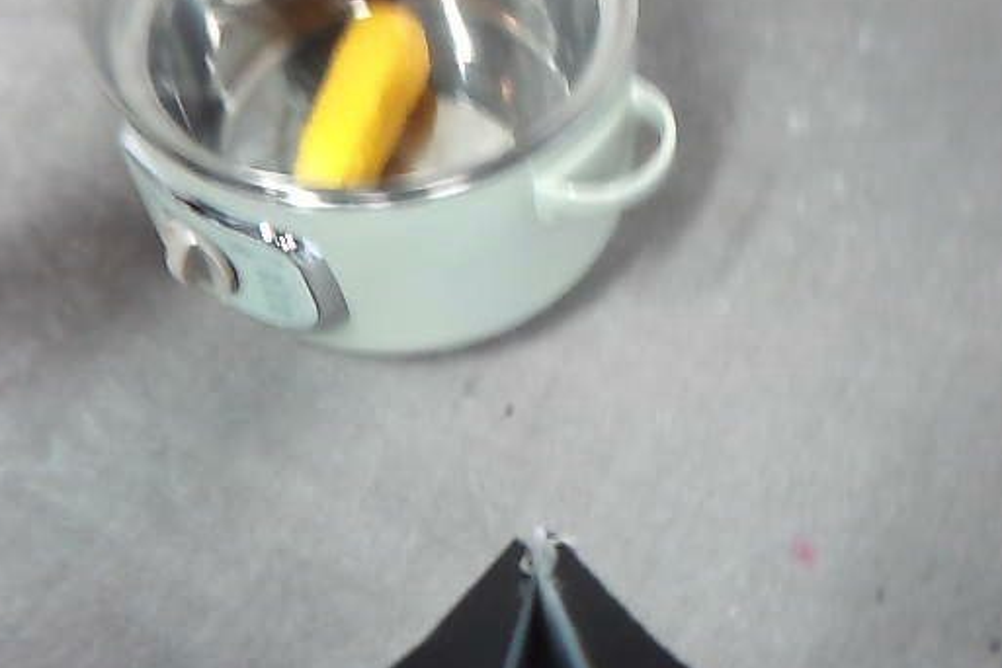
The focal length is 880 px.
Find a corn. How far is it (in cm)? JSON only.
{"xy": [372, 84], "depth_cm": 43.0}
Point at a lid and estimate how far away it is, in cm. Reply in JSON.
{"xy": [215, 22], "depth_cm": 44.4}
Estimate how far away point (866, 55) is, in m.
0.561
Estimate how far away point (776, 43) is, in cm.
56.7
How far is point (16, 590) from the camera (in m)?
0.412
